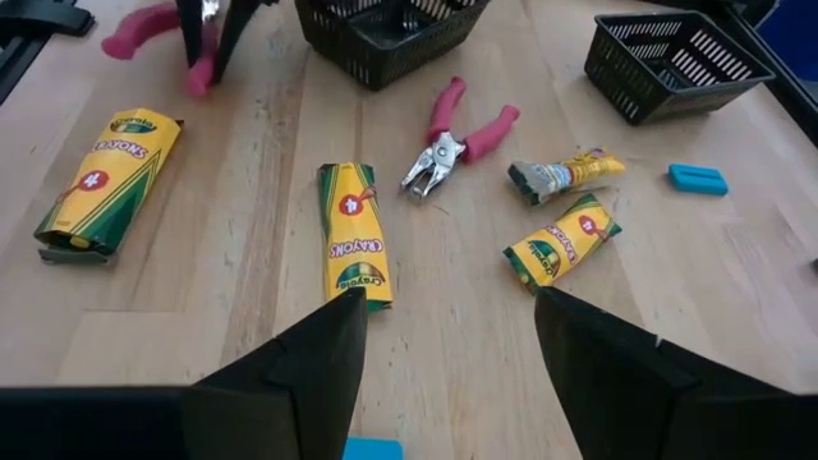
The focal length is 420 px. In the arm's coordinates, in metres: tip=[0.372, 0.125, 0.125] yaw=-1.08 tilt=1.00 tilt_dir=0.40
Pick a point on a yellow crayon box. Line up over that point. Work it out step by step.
Yellow crayon box: at (350, 211)
Where the gripper would land: (395, 415)
Offset right in the picture ≈ -0.034 m
Offset up in the picture ≈ 0.106 m
Picture right, in the arm's axes = (cos(yaw), sin(yaw)) = (cos(-1.08), sin(-1.08)) = (0.471, -0.882)
Picture up, in the arm's axes = (-sin(yaw), cos(yaw)) = (0.882, 0.471)
Move = offset right × picture right + offset up × picture up = -0.034 × (0.471, -0.882) + 0.106 × (0.882, 0.471) = (0.077, 0.080) m
New position = tip + move = (0.372, 0.125) + (0.077, 0.080) = (0.449, 0.205) m
Distance to move = √(0.077² + 0.080²) = 0.111 m
Lined up before the move (within 0.02 m)? 0.111 ≥ 0.02, so no
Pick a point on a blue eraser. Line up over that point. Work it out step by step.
Blue eraser: at (697, 179)
Where the gripper would land: (395, 415)
Offset right in the picture ≈ 0.255 m
Offset up in the picture ≈ 0.198 m
Picture right, in the arm's axes = (cos(yaw), sin(yaw)) = (cos(-1.08), sin(-1.08)) = (0.471, -0.882)
Picture up, in the arm's axes = (-sin(yaw), cos(yaw)) = (0.882, 0.471)
Move = offset right × picture right + offset up × picture up = 0.255 × (0.471, -0.882) + 0.198 × (0.882, 0.471) = (0.295, -0.132) m
New position = tip + move = (0.372, 0.125) + (0.295, -0.132) = (0.667, -0.007) m
Distance to move = √(0.295² + (-0.132)²) = 0.323 m
Lined up before the move (within 0.02 m)? 0.323 ≥ 0.02, so no
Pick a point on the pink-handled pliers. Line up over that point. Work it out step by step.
Pink-handled pliers: at (447, 151)
Where the gripper would land: (395, 415)
Offset right in the picture ≈ 0.030 m
Offset up in the picture ≈ 0.178 m
Picture right, in the arm's axes = (cos(yaw), sin(yaw)) = (cos(-1.08), sin(-1.08)) = (0.471, -0.882)
Picture up, in the arm's axes = (-sin(yaw), cos(yaw)) = (0.882, 0.471)
Move = offset right × picture right + offset up × picture up = 0.030 × (0.471, -0.882) + 0.178 × (0.882, 0.471) = (0.171, 0.057) m
New position = tip + move = (0.372, 0.125) + (0.171, 0.057) = (0.543, 0.182) m
Distance to move = √(0.171² + 0.057²) = 0.180 m
Lined up before the move (within 0.02 m)? 0.180 ≥ 0.02, so no
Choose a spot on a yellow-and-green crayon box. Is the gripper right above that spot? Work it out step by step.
Yellow-and-green crayon box: at (81, 230)
Where the gripper would land: (395, 415)
Offset right in the picture ≈ -0.169 m
Offset up in the picture ≈ 0.074 m
Picture right, in the arm's axes = (cos(yaw), sin(yaw)) = (cos(-1.08), sin(-1.08)) = (0.471, -0.882)
Picture up, in the arm's axes = (-sin(yaw), cos(yaw)) = (0.882, 0.471)
Move = offset right × picture right + offset up × picture up = -0.169 × (0.471, -0.882) + 0.074 × (0.882, 0.471) = (-0.014, 0.184) m
New position = tip + move = (0.372, 0.125) + (-0.014, 0.184) = (0.358, 0.309) m
Distance to move = √((-0.014)² + 0.184²) = 0.185 m
Lined up (within 0.02 m)? 0.185 ≥ 0.02, so no
